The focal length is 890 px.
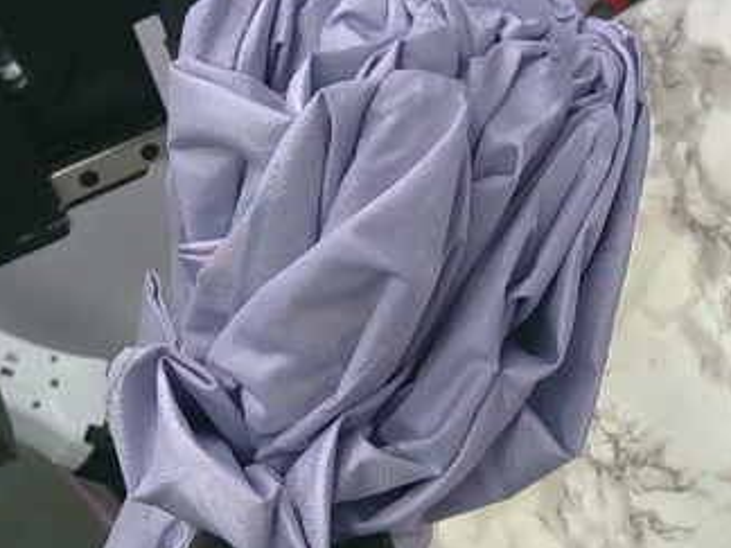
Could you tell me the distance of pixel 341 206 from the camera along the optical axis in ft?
0.33

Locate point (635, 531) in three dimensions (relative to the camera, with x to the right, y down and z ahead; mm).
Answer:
(145, 138, 466)

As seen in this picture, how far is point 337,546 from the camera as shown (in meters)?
0.11

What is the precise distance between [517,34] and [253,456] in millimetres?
62

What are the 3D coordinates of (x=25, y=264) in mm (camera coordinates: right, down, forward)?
(-326, -8, 850)

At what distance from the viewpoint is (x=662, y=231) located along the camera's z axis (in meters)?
0.58

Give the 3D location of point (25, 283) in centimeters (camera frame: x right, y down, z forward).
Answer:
(-33.2, 0.9, 86.2)

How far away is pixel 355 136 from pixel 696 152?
546 mm

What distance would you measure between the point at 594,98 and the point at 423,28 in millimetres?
25

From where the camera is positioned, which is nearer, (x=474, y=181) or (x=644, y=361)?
(x=474, y=181)

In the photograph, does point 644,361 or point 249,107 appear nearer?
point 249,107

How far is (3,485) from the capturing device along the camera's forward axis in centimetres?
90.1

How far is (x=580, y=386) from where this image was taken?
0.12m

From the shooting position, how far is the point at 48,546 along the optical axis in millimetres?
786

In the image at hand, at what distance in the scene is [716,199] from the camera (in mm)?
566

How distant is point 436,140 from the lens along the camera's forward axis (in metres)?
0.10

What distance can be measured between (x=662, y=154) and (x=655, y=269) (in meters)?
0.10

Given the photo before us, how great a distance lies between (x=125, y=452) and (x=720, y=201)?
1.717ft

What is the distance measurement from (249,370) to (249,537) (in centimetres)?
1.9

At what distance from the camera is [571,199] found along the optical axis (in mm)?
113
